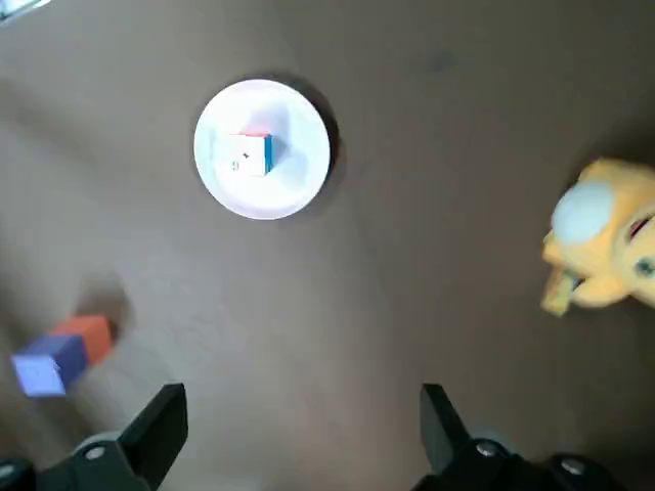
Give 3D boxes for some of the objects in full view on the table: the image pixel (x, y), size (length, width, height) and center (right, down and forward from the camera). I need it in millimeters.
- blue cube: [47, 367]; [78, 65, 116]; [-386, 160, 592] mm

